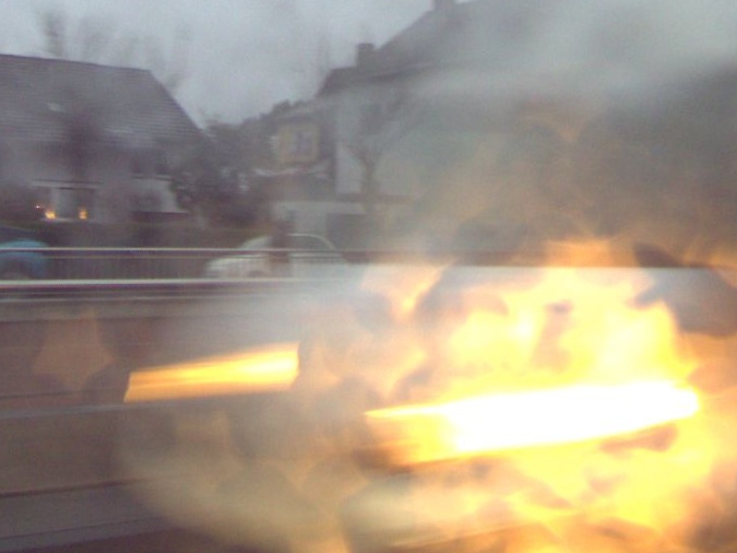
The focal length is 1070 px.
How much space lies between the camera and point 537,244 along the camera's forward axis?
13.5ft

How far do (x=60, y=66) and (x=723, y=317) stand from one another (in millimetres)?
13748

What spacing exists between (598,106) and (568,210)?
74 centimetres

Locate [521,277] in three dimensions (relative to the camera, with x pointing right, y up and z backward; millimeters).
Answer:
(512, 4, -3940)

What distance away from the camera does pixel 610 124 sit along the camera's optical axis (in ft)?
17.9

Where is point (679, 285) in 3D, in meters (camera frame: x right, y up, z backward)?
(0.92, -0.02, -3.53)

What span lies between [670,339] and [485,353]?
1.86 ft

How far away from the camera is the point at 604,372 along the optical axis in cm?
339

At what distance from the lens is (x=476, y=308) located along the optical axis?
12.5ft

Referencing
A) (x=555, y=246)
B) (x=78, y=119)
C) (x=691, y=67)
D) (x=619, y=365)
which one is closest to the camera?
(x=619, y=365)

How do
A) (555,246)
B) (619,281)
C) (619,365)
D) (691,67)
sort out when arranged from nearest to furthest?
1. (619,365)
2. (619,281)
3. (555,246)
4. (691,67)

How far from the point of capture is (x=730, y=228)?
11.9 feet

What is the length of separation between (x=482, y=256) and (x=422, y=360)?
0.63 m

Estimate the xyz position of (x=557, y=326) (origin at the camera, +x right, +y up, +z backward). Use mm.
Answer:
(560, -143, -3520)

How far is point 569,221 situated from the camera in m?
4.21

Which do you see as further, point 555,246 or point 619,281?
point 555,246

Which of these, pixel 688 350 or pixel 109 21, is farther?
pixel 109 21

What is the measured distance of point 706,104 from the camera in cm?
470

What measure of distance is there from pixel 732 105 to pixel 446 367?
1.90 metres

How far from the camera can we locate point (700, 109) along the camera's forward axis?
181 inches

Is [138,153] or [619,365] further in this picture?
[138,153]

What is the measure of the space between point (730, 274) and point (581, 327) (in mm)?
483

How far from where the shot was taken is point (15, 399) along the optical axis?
13.9 m
